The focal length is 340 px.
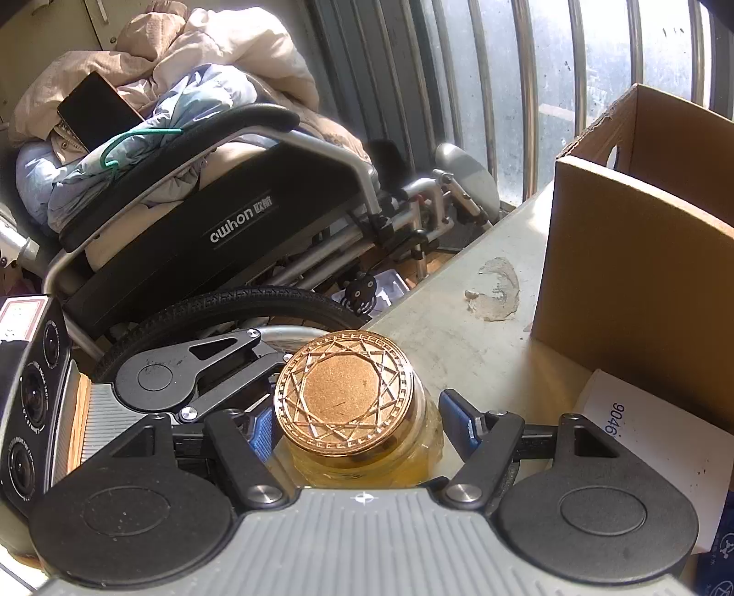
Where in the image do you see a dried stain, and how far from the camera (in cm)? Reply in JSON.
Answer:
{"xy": [496, 289], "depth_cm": 22.4}

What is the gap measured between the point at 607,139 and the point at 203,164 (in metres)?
0.371

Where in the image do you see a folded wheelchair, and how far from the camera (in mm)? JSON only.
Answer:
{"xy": [239, 220], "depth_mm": 375}

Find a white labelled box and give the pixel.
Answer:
[656, 440]

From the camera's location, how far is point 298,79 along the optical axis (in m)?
0.457

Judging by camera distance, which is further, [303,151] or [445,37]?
[445,37]

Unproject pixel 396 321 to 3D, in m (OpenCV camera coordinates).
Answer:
(0.020, 0.005, 0.227)

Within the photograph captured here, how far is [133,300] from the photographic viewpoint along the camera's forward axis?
342 mm

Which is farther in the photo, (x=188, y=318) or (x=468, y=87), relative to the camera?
(x=468, y=87)

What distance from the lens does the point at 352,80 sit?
3.330 ft

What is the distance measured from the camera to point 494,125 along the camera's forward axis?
27.32 inches

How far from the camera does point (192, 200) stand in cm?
32.9

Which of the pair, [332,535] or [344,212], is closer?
[332,535]

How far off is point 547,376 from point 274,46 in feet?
1.734

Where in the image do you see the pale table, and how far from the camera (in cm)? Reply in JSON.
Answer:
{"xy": [459, 330], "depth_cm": 21.1}

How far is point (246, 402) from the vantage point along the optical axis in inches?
5.29

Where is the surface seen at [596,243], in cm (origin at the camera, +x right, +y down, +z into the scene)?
(9.9, -3.0, 12.2)

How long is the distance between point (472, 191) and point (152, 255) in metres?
0.594

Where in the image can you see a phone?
(99,113)

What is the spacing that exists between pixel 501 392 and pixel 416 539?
0.145m

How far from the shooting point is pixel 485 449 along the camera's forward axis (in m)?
0.073

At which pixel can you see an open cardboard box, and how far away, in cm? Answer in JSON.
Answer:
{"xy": [642, 257], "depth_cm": 10.7}

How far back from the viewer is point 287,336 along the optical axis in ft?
1.262
